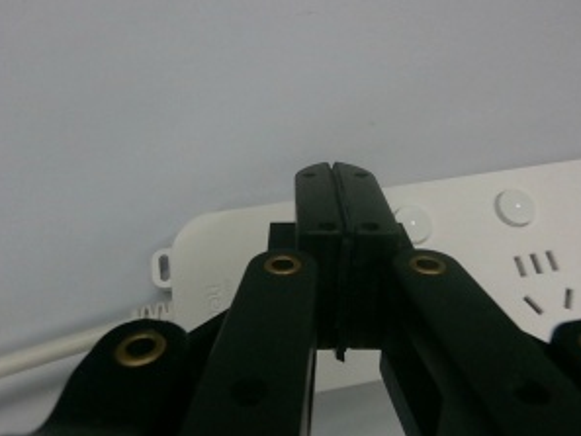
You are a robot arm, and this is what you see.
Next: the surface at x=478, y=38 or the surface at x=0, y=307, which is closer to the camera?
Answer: The surface at x=0, y=307, I think.
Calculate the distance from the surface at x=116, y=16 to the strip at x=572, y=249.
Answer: approx 9.9 in
